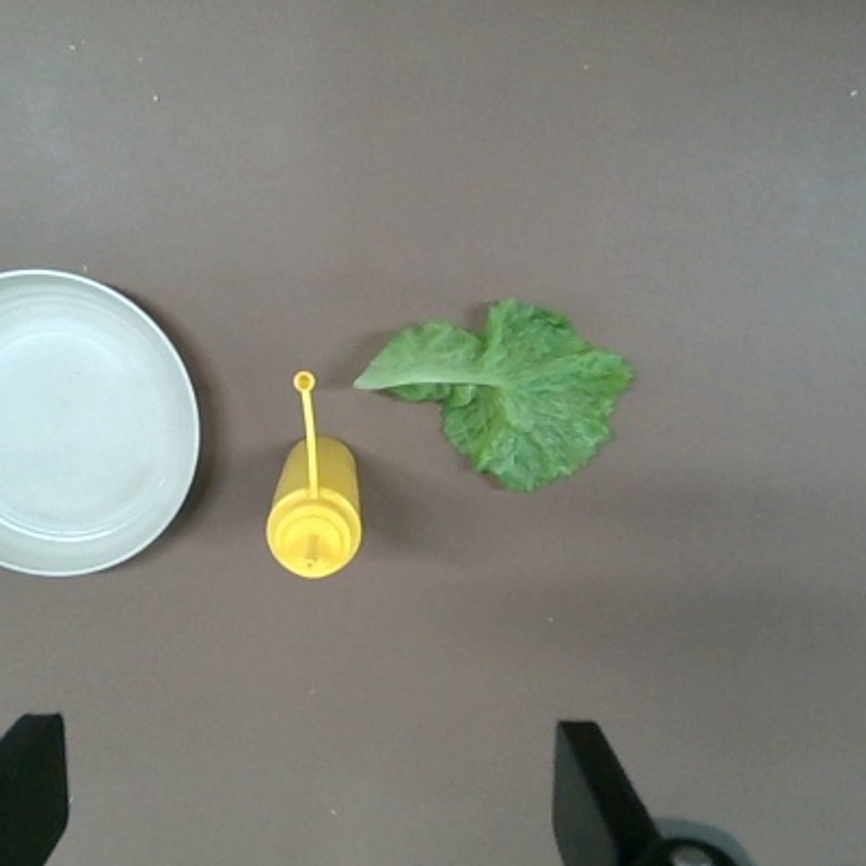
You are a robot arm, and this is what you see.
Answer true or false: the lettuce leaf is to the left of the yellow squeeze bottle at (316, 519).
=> False.
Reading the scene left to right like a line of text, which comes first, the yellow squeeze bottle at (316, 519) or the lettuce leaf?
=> The yellow squeeze bottle.
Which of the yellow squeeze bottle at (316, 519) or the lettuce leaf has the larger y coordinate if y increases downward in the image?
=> The yellow squeeze bottle.
